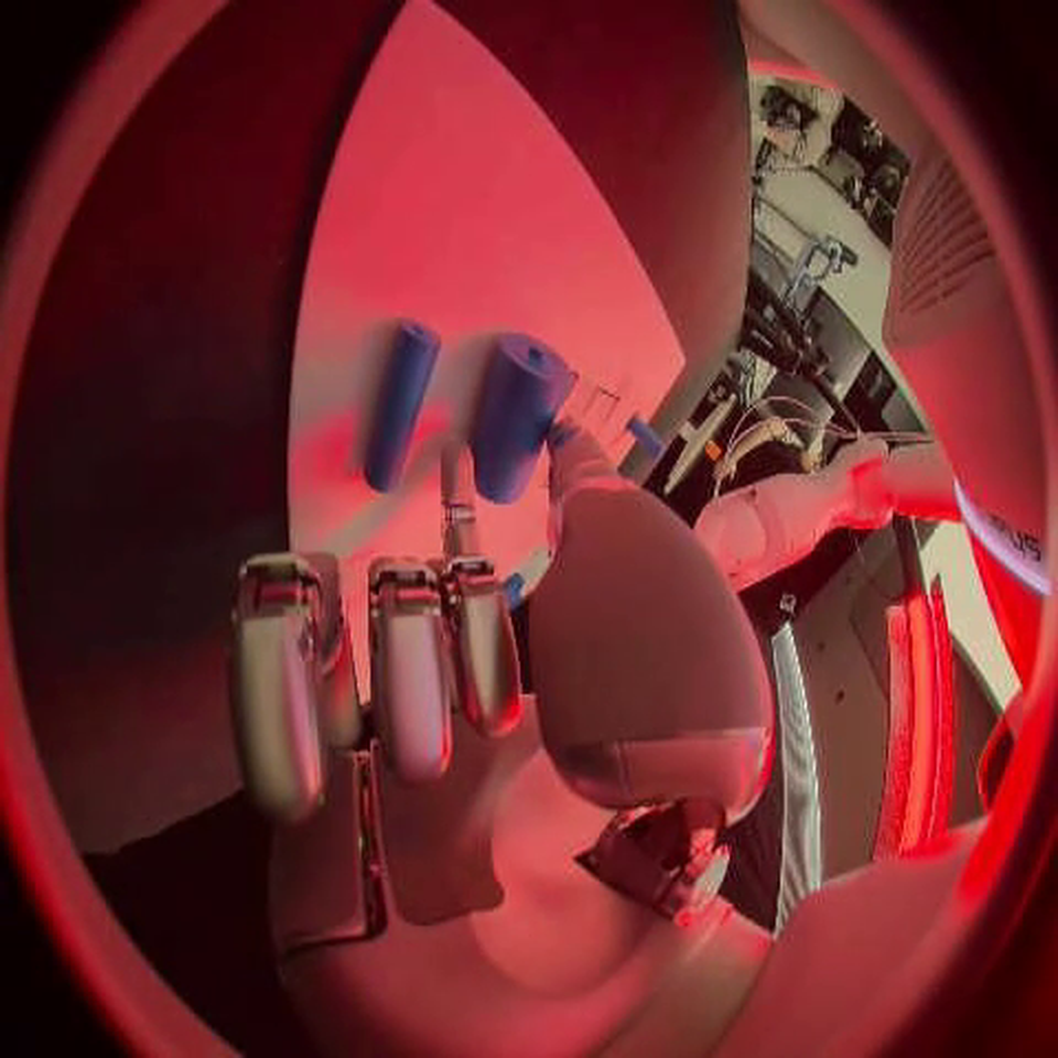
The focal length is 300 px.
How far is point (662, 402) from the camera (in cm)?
36.2
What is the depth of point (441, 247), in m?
0.078
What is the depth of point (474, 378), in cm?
12.6
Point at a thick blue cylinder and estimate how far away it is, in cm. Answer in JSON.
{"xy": [413, 353], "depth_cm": 8.2}
